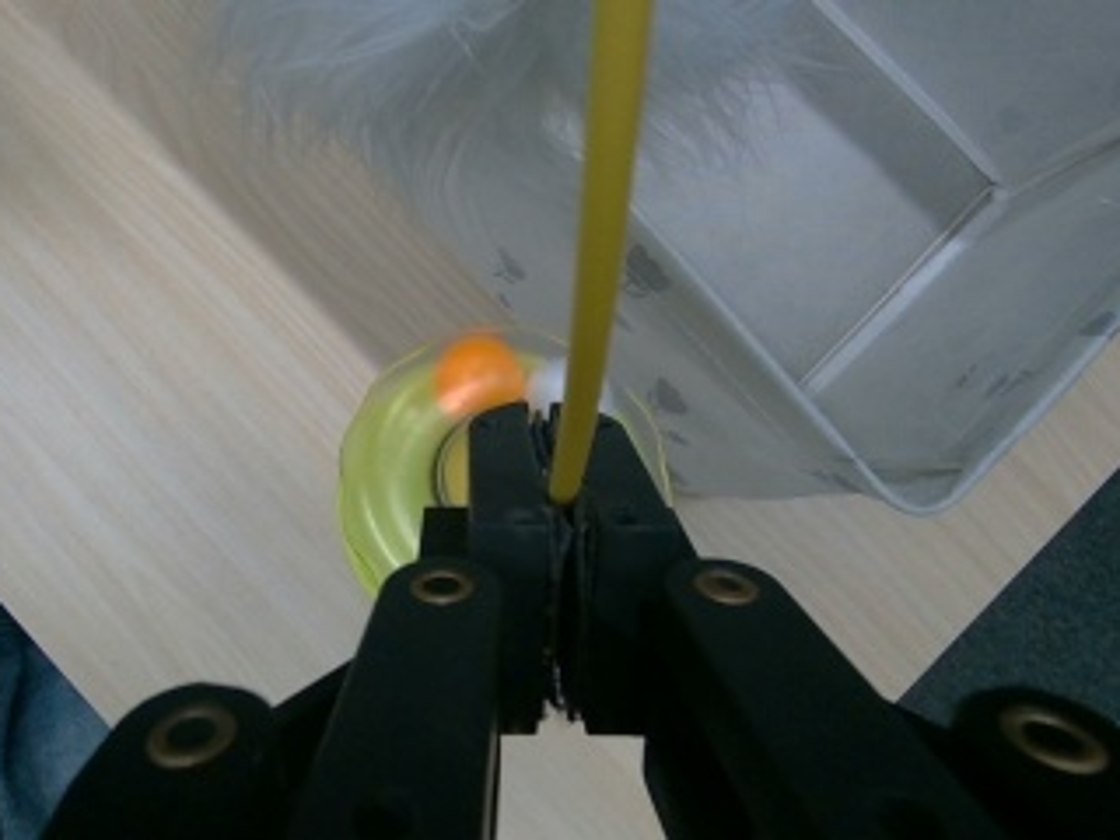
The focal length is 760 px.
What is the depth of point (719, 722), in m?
0.060
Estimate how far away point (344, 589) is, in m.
0.421
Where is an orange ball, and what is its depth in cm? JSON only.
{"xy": [481, 372], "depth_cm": 16.5}
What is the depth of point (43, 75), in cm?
44.7
